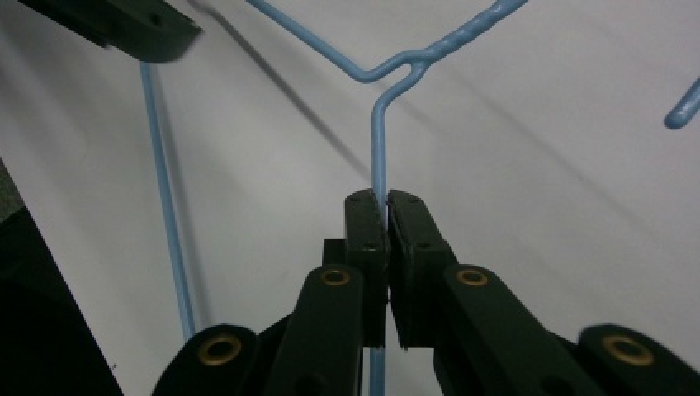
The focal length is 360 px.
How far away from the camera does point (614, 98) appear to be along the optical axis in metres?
0.17

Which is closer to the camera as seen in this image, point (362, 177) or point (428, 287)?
point (428, 287)

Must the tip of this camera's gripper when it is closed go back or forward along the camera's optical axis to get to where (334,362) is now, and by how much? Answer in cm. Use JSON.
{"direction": "back", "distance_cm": 6.7}

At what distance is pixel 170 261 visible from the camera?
5.87 inches

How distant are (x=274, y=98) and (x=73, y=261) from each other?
4.48 inches

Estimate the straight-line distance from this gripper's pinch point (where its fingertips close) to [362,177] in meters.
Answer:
0.05

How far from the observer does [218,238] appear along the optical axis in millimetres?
152

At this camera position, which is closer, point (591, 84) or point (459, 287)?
point (459, 287)

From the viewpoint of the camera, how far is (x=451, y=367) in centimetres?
6.4

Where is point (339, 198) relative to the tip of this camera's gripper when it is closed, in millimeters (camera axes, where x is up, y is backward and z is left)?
(6, -43, 13)

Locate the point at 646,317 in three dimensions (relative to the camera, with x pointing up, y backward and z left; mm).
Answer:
(-44, -132, -110)

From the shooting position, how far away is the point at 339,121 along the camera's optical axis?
0.17m

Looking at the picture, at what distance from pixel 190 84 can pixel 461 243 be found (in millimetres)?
152

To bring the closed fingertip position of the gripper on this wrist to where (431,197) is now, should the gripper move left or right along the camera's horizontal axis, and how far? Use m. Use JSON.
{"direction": "right", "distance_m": 0.026}

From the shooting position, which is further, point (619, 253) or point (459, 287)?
point (619, 253)

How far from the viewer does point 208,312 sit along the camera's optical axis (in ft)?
0.46

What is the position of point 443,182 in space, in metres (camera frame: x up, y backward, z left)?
(0.007, -0.156, -0.041)

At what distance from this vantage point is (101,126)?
0.577ft

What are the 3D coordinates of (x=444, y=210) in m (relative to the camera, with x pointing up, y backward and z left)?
(-0.005, -0.151, -0.040)

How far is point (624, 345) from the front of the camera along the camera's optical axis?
1.97 inches

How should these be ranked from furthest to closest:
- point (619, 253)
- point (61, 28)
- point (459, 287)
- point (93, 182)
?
point (61, 28)
point (93, 182)
point (619, 253)
point (459, 287)

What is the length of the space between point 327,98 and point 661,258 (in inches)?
6.10

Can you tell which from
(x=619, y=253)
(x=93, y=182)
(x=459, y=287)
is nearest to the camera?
(x=459, y=287)

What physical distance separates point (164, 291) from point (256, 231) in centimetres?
4.3

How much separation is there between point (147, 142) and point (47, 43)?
0.316 feet

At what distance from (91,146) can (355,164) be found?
12.8 cm

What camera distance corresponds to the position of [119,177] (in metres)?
0.17
